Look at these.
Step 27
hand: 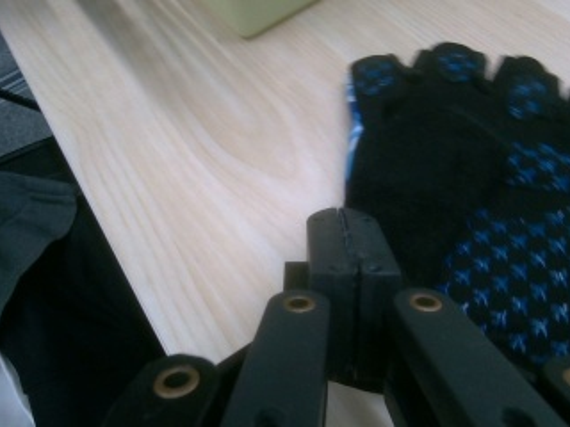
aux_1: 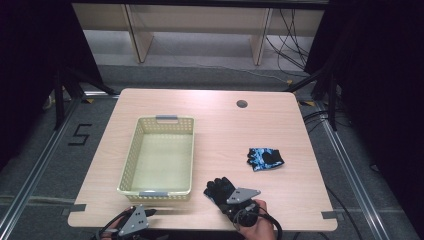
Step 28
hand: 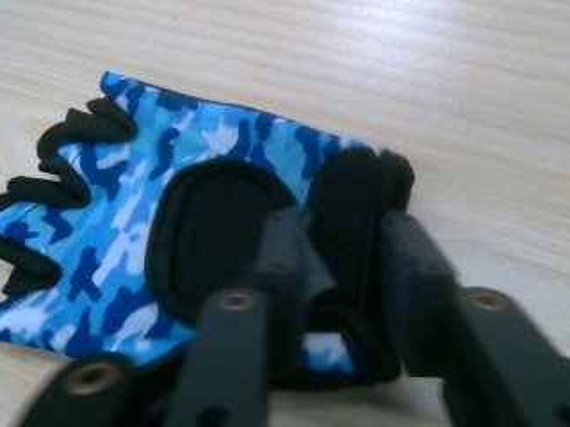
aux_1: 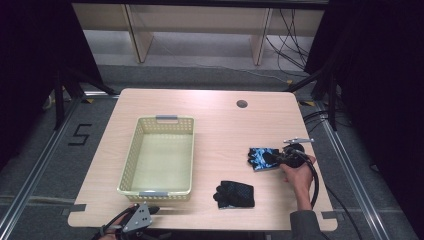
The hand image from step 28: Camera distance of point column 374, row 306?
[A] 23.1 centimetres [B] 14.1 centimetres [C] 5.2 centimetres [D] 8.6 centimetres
D
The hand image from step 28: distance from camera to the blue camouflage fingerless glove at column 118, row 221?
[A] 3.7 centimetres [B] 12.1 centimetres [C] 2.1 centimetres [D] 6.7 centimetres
B
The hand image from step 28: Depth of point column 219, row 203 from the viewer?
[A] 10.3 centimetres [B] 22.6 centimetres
A
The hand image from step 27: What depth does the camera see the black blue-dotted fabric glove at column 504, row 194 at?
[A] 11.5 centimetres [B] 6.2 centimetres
A
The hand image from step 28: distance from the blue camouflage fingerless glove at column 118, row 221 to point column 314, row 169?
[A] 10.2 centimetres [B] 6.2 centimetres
B
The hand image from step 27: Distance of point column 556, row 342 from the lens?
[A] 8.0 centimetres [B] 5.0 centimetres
A
